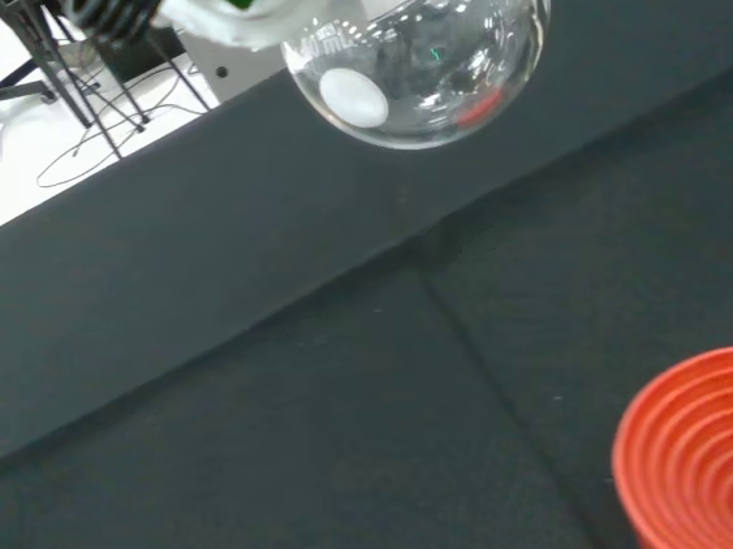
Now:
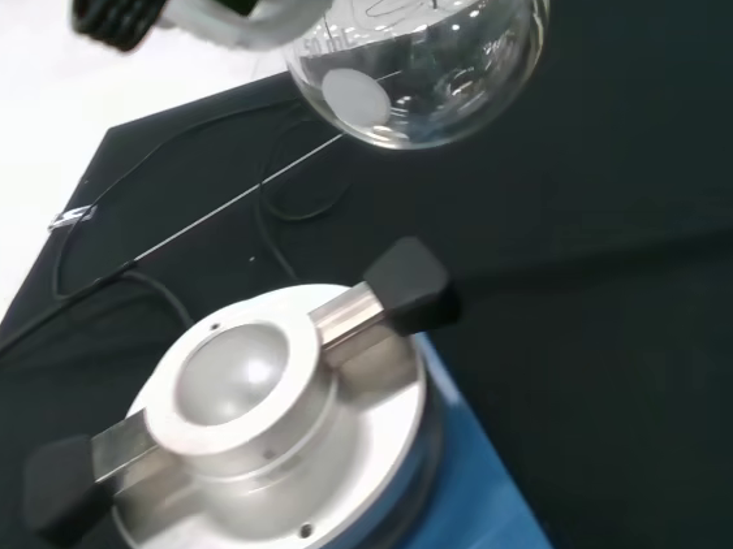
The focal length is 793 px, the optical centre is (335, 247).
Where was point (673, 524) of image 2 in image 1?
out of view
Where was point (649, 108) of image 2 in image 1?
[129, 281]
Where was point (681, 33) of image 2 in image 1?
[162, 209]
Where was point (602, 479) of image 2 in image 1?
out of view
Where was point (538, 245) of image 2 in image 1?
[27, 430]
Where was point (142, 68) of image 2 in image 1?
out of view
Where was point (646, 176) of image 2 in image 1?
[117, 343]
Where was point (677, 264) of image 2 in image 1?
[125, 419]
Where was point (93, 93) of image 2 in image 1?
out of view
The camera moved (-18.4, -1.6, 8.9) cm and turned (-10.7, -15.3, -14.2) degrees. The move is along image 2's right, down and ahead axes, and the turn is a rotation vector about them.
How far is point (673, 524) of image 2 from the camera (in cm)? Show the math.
In image 1: out of view, so can't triangulate
Depth by eye ~ 32.6 cm
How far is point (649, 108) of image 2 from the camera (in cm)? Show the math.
In image 1: (129, 281)
Lens distortion: small
Without the rotation = (129, 281) rotated by (10.7, 15.3, 14.2) degrees = (359, 109)
Parallax in x = 359 - 649 = -290 px
Pixels from centre = 359 - 335 = 24 px
Depth = (focal length * move right - pixels from centre * move ahead) / parallax = (793 * (-18.4) - 24 * 8.9) / (-290) = (-14591.2 - 213.6) / (-290) = -14804.8 / (-290) = 51.1 cm
